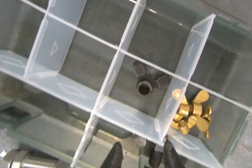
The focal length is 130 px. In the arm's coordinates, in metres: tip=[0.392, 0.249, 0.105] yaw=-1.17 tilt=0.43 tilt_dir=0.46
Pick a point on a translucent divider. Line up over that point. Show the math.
Translucent divider: at (193, 46)
Going straight down, the gripper lands at: (141, 118)
Gap right in the image ≈ 0.057 m
Gap up in the image ≈ 0.077 m
Image right, in the arm's axes = (cos(yaw), sin(yaw)) = (cos(-1.17), sin(-1.17)) = (0.390, -0.921)
Image up, in the arm's axes = (-sin(yaw), cos(yaw)) = (0.921, 0.390)
Move = gap right × image right + gap up × image up = 0.057 × (0.390, -0.921) + 0.077 × (0.921, 0.390) = (0.093, -0.022) m
Target = tip + move = (0.392, 0.249) + (0.093, -0.022) = (0.485, 0.227) m
Length of the move = √(0.093² + (-0.022)²) = 0.096 m
Lined up already (within 0.02 m)? 0.096 ≥ 0.02, so no
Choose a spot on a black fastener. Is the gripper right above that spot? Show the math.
Black fastener: at (144, 82)
Going straight down, the gripper lands at: (141, 118)
Gap right in the image ≈ 0.003 m
Gap up in the image ≈ 0.038 m
Image right, in the arm's axes = (cos(yaw), sin(yaw)) = (cos(-1.17), sin(-1.17)) = (0.390, -0.921)
Image up, in the arm's axes = (-sin(yaw), cos(yaw)) = (0.921, 0.390)
Move = gap right × image right + gap up × image up = 0.003 × (0.390, -0.921) + 0.038 × (0.921, 0.390) = (0.036, 0.012) m
Target = tip + move = (0.392, 0.249) + (0.036, 0.012) = (0.428, 0.261) m
Length of the move = √(0.036² + 0.012²) = 0.038 m
Lined up (within 0.02 m)? 0.038 ≥ 0.02, so no
